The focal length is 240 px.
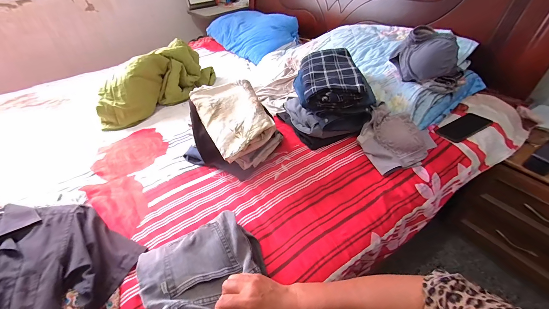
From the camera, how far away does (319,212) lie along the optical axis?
0.604 meters

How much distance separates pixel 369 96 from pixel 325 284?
55.8 centimetres

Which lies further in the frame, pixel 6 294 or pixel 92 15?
pixel 92 15

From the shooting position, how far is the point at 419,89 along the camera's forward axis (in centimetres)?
74.9

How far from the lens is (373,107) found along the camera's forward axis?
0.768m

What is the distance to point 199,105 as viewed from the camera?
0.691 meters

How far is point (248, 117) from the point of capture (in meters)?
0.649

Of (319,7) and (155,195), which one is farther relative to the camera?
(319,7)

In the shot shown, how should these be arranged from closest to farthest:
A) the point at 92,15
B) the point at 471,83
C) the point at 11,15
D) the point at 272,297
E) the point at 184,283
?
the point at 272,297
the point at 184,283
the point at 471,83
the point at 11,15
the point at 92,15

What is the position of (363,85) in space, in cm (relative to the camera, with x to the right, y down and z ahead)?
(25.5, -19.7, 67.4)

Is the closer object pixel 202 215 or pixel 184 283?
pixel 184 283

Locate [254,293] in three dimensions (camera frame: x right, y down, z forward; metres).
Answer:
(-0.032, 0.219, 0.371)

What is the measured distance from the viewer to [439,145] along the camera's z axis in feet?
2.331

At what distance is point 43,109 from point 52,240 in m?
0.950

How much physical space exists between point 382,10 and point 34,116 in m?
1.739

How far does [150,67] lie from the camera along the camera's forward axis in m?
0.954

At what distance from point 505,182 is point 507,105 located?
0.265 m

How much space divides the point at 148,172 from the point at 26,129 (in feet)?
2.435

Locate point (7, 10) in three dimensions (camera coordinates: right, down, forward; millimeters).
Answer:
(-1715, -927, 1513)

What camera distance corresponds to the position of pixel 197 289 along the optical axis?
0.421 meters

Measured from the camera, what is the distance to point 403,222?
60.6 centimetres

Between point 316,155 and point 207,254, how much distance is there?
0.419 metres

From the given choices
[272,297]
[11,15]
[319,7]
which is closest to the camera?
[272,297]
